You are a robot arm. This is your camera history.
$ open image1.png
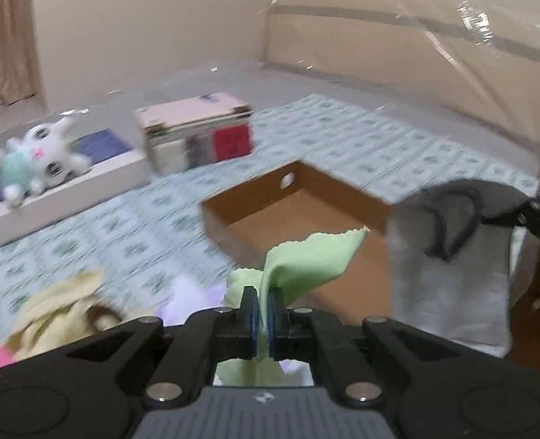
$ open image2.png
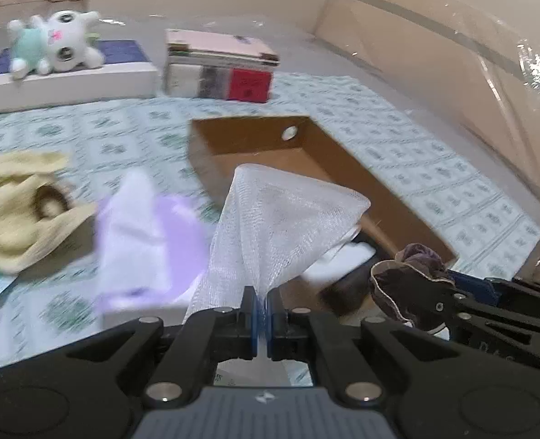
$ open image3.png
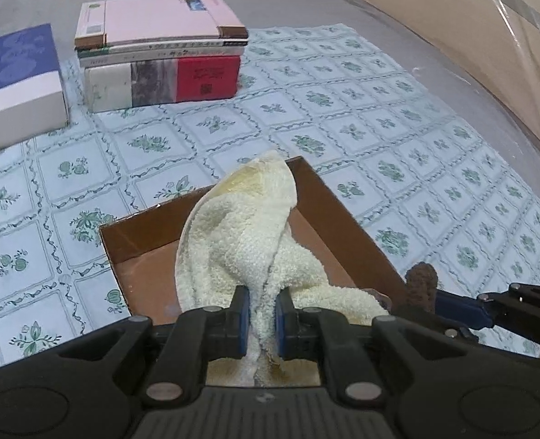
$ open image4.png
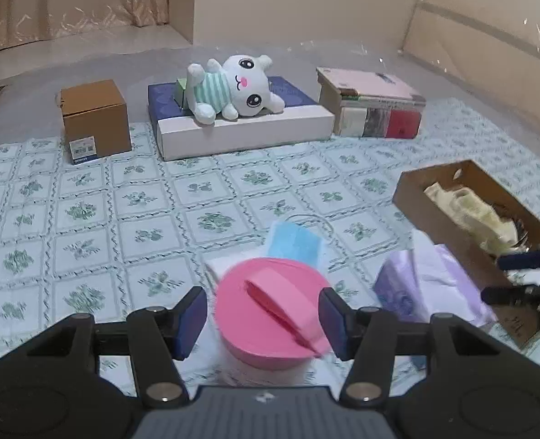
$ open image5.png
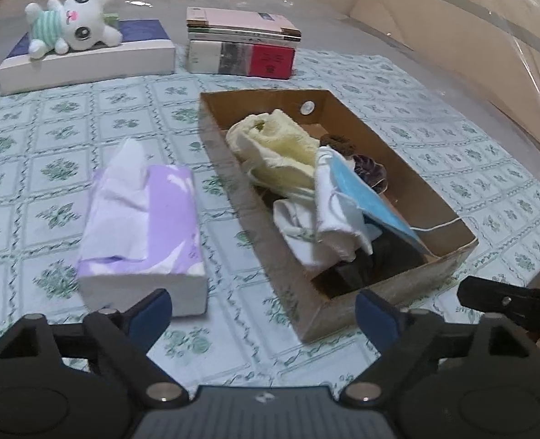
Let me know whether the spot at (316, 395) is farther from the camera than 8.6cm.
no
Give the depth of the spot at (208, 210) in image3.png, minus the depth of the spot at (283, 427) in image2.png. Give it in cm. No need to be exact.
12
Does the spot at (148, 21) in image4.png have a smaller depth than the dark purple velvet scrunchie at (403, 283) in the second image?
no
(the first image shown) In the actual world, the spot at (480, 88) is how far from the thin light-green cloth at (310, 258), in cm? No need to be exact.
128
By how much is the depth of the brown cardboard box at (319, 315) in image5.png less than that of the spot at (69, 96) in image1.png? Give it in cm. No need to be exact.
93
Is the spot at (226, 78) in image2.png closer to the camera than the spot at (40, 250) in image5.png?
no
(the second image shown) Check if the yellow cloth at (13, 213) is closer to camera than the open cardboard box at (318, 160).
yes
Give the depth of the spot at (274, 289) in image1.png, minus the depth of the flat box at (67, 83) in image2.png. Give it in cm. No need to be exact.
-36
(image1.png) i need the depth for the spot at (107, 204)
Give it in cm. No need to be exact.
59
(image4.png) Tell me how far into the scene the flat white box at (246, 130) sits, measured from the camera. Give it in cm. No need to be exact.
62
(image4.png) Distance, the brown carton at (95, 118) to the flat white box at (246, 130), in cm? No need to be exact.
28
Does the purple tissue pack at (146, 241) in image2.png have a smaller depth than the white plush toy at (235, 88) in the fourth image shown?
yes
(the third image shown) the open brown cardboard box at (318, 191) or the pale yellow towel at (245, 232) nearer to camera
pale yellow towel
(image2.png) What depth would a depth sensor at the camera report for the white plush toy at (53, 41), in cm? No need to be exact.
44
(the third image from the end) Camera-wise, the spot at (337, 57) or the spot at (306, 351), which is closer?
spot at (306, 351)
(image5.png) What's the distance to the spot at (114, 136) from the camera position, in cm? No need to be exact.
43
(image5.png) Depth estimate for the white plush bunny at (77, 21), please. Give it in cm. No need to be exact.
46
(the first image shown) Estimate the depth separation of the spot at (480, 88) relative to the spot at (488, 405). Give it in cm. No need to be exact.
99
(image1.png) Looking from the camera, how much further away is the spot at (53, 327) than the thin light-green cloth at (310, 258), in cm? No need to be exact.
16
